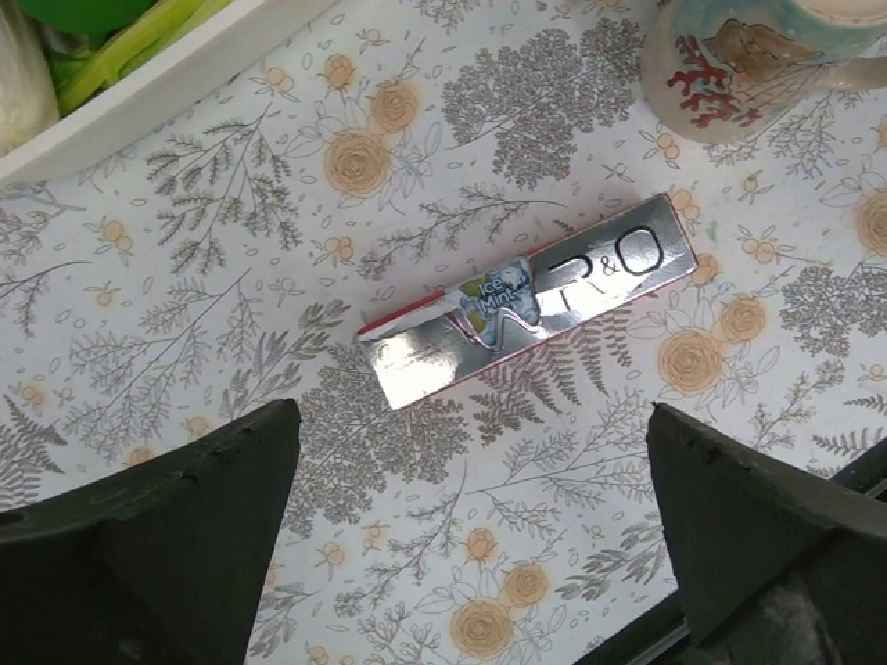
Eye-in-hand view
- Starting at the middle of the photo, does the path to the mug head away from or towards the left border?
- away from
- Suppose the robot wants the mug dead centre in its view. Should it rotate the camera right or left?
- right
